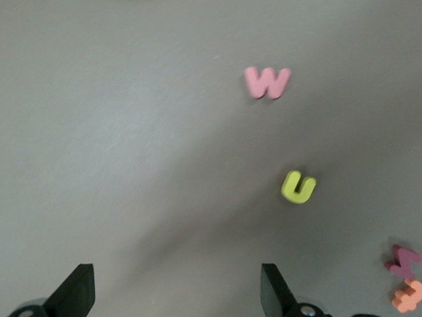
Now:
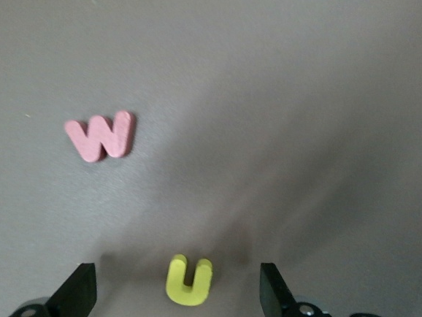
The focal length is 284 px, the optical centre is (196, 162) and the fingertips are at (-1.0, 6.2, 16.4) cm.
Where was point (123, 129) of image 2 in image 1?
[283, 80]
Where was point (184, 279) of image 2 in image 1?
[296, 185]
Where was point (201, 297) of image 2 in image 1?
[305, 198]
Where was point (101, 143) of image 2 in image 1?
[267, 86]
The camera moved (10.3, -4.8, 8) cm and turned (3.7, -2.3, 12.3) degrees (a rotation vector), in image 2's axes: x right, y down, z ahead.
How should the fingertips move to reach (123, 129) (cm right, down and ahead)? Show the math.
In image 1: (283, 80)
Lens distortion: small
Without the rotation = (283, 80) rotated by (-3.7, 2.3, -12.3) degrees = (276, 81)
Disparity in x = 276 - 123 = 153 px
Pixels from centre = 276 - 196 = 80 px
Depth = (focal length * move right - pixels from centre * move ahead) / disparity = (284 * 10.3 - 80 * 8) / 153 = (2925.2 - 640) / 153 = 2285.2 / 153 = 14.9 cm
Right of the camera = (x - centre x) * depth / focal length = (123 - 196) * 14.9 / 284 = -3.8 cm
Down from the camera = (y - centre y) * depth / focal length = (129 - 162) * 14.9 / 284 = -1.7 cm
From the fingertips = (right, down, depth) - fingertips = (-3.8, -1.7, 14.9) - (-1.0, 6.2, 16.4) = (-2.8, -7.9, -1.5) cm
If I closed now, would that point be between the fingertips? no
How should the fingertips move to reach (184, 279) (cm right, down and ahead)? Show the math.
In image 1: (296, 185)
Lens distortion: small
Without the rotation = (296, 185) rotated by (-3.7, 2.3, -12.3) degrees = (314, 180)
Disparity in x = 314 - 184 = 130 px
Pixels from centre = 314 - 196 = 118 px
Depth = (focal length * move right - pixels from centre * move ahead) / disparity = (284 * 10.3 - 118 * 8) / 130 = (2925.2 - 944) / 130 = 1981.2 / 130 = 15.2 cm
Right of the camera = (x - centre x) * depth / focal length = (184 - 196) * 15.2 / 284 = -0.6 cm
Down from the camera = (y - centre y) * depth / focal length = (279 - 162) * 15.2 / 284 = 6.3 cm
From the fingertips = (right, down, depth) - fingertips = (-0.6, 6.3, 15.2) - (-1.0, 6.2, 16.4) = (0.4, 0.1, -1.2) cm
If I closed now, would that point be between the fingertips? yes
